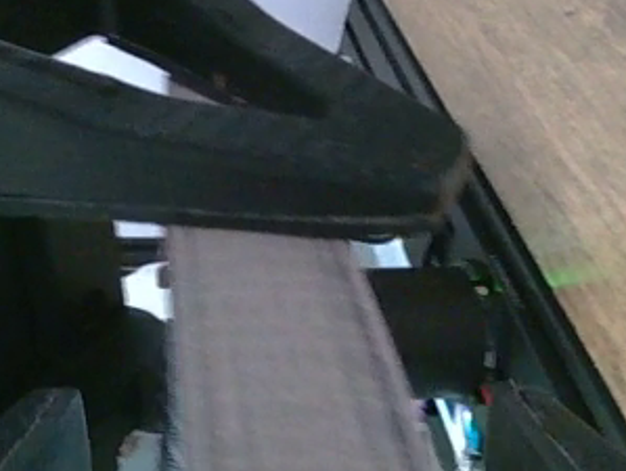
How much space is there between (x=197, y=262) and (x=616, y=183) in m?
0.274

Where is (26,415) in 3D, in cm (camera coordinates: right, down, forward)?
(-2.9, 1.8, 8.3)

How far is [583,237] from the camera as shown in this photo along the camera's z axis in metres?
0.343

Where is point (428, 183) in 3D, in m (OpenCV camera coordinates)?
(0.012, -0.005, 0.084)

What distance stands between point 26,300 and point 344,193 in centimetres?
8.6

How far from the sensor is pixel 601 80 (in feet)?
1.066

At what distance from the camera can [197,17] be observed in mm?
106

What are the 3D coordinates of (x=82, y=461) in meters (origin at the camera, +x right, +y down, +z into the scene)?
(-0.027, 0.026, 0.097)

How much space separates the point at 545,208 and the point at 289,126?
11.94 inches

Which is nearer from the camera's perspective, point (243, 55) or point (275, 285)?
point (275, 285)

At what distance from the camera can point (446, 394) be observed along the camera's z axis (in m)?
0.394

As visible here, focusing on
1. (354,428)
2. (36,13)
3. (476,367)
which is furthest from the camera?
(476,367)

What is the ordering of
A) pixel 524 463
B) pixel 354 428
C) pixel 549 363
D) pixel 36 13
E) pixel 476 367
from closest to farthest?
pixel 354 428 → pixel 524 463 → pixel 36 13 → pixel 549 363 → pixel 476 367

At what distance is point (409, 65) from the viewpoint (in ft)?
1.677

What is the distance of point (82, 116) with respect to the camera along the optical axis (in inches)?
3.12

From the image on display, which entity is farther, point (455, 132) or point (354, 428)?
point (455, 132)

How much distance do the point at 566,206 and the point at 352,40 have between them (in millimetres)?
302

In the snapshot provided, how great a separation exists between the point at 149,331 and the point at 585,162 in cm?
22.7

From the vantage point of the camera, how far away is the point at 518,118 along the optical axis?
38.8 cm

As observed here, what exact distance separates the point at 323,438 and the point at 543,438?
27 mm

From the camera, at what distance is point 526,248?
393 millimetres

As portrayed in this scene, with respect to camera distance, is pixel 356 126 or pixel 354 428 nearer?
pixel 354 428

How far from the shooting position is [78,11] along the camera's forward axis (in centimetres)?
11.3
